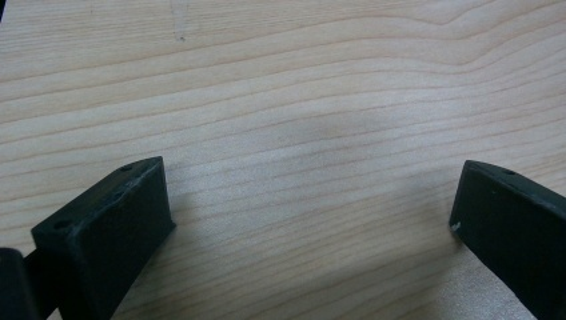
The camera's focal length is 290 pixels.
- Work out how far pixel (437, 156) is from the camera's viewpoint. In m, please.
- Looks like 0.132 metres.
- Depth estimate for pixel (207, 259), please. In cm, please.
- The depth is 11.4 centimetres.
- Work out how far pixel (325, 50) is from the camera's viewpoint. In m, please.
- Around 0.147 metres.
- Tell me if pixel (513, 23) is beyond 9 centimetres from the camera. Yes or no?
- Yes
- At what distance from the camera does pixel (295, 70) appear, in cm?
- Looks like 14.3 centimetres.
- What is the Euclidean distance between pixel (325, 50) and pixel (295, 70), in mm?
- My estimate is 20 millimetres.
